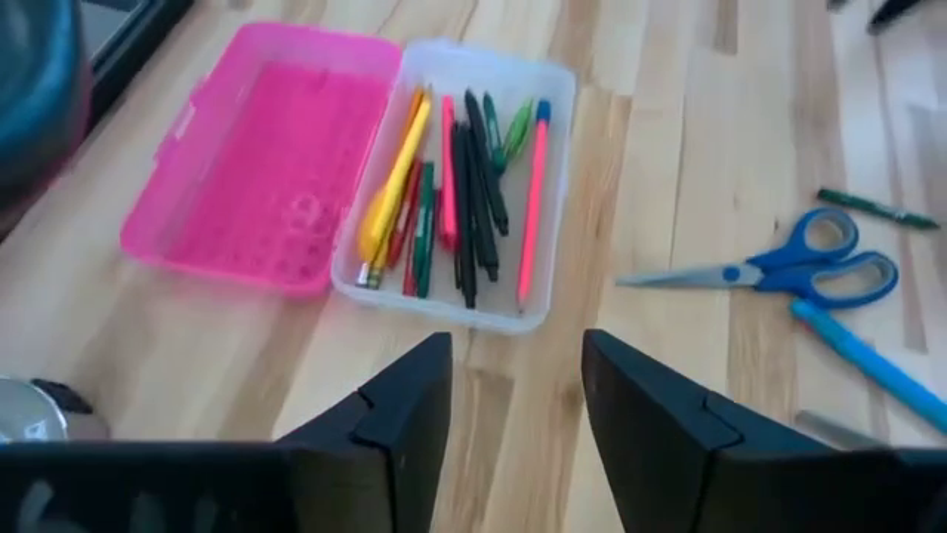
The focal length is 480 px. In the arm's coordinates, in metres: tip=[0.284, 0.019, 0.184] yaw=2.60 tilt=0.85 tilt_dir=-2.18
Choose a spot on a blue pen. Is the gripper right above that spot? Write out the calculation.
Blue pen: pixel (855, 353)
Going straight down, the gripper lands at: (474, 463)
Offset right in the image ≈ 0.245 m
Offset up in the image ≈ 0.064 m
Image right, in the arm's axes = (cos(yaw), sin(yaw)) = (cos(2.60), sin(2.60)) = (-0.857, 0.516)
Image up, in the arm's axes = (-sin(yaw), cos(yaw)) = (-0.516, -0.857)
Move = offset right × image right + offset up × image up = 0.245 × (-0.857, 0.516) + 0.064 × (-0.516, -0.857) = (-0.243, 0.072) m
Goal = tip + move = (0.284, 0.019) + (-0.243, 0.072) = (0.041, 0.091) m
Distance to move = √((-0.243)² + 0.072²) = 0.253 m
Lined up (within 0.02 m)? 0.253 ≥ 0.02, so no
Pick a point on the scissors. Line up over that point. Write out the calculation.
Scissors: pixel (790, 268)
Going straight down, the gripper lands at: (474, 463)
Offset right in the image ≈ 0.220 m
Offset up in the image ≈ 0.124 m
Image right, in the arm's axes = (cos(yaw), sin(yaw)) = (cos(2.60), sin(2.60)) = (-0.857, 0.516)
Image up, in the arm's axes = (-sin(yaw), cos(yaw)) = (-0.516, -0.857)
Move = offset right × image right + offset up × image up = 0.220 × (-0.857, 0.516) + 0.124 × (-0.516, -0.857) = (-0.253, 0.007) m
Goal = tip + move = (0.284, 0.019) + (-0.253, 0.007) = (0.031, 0.026) m
Distance to move = √((-0.253)² + 0.007²) = 0.253 m
Lined up to begin with (within 0.02 m)? 0.253 ≥ 0.02, so no
